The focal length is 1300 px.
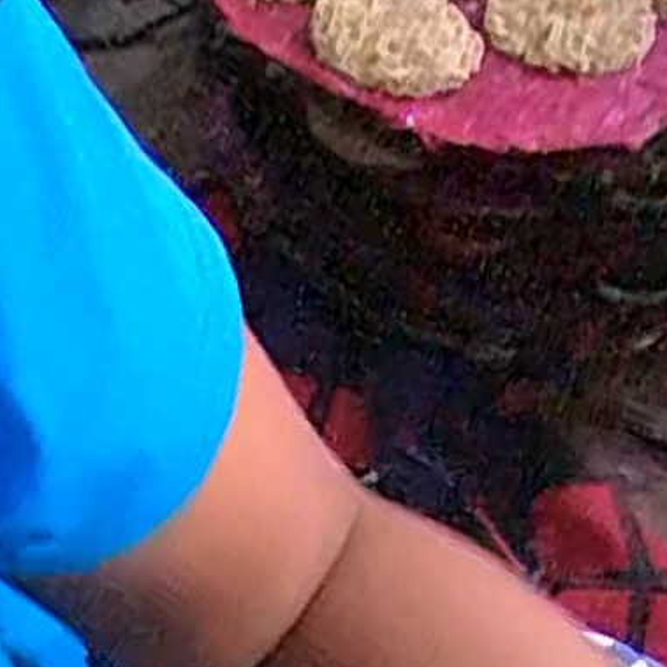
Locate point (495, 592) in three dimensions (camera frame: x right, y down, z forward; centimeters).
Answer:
(4.3, 6.8, 33.8)

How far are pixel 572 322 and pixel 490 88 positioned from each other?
11.9cm

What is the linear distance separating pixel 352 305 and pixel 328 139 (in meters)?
0.102

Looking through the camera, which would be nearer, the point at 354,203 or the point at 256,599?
the point at 256,599

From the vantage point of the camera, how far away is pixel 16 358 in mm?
237

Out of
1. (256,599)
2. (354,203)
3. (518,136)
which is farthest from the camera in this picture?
(354,203)

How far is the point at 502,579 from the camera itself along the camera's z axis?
1.128ft

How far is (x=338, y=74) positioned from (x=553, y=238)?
4.64 inches

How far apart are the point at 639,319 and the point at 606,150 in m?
0.116

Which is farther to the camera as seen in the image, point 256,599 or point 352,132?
point 352,132

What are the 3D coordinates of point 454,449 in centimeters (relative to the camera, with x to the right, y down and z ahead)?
(6.4, 6.1, 67.8)

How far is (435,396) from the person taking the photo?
0.657 metres

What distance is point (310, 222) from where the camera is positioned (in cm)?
64.5

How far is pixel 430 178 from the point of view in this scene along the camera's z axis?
0.556 m

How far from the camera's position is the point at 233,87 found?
63.8 cm

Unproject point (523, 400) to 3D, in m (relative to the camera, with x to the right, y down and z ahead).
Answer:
(0.095, 0.034, 0.647)

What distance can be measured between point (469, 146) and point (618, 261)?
0.099 metres

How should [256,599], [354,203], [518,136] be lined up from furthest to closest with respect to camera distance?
[354,203] → [518,136] → [256,599]

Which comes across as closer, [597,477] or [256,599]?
[256,599]

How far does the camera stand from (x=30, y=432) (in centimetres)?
24.3

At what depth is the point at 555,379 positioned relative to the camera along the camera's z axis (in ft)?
2.097

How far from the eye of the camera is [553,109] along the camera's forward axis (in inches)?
22.19

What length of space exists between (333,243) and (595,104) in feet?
0.474
